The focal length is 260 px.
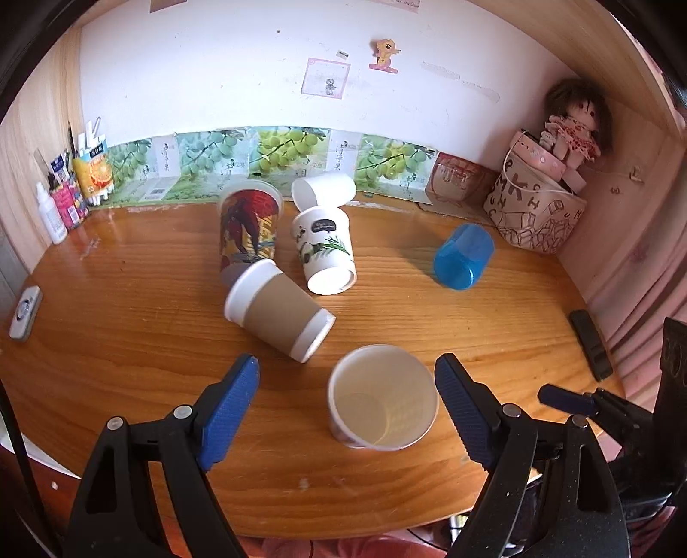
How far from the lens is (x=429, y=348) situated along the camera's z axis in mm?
278

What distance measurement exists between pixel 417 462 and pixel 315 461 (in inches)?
3.61

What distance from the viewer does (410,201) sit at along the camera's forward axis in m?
0.486

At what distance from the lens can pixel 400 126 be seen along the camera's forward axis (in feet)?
1.360

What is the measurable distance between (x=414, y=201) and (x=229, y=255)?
374mm

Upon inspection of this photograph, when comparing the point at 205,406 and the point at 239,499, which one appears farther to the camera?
the point at 239,499

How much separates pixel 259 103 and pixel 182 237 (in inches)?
10.47

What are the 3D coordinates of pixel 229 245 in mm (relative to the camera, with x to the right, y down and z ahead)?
(-119, -43, 252)

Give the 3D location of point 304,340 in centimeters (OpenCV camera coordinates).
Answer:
(-3.3, 4.3, 21.0)

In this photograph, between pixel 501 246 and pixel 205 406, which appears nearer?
pixel 205 406

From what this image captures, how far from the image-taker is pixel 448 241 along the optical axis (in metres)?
0.339

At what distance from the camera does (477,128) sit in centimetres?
40.8

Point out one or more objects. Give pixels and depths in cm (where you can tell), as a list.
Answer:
- pen holder [71,193]
- doll [573,122]
- plain white cup [323,192]: 36.5 cm
- wooden table [129,326]: 22.5 cm
- blue plastic cup [463,257]: 31.0 cm
- red printed cup [249,224]: 26.3 cm

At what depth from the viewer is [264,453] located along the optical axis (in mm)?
182

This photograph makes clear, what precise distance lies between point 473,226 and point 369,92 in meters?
0.288

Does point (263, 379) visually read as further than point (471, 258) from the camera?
No

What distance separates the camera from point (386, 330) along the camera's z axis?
0.933 ft

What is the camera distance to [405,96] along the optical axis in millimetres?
369
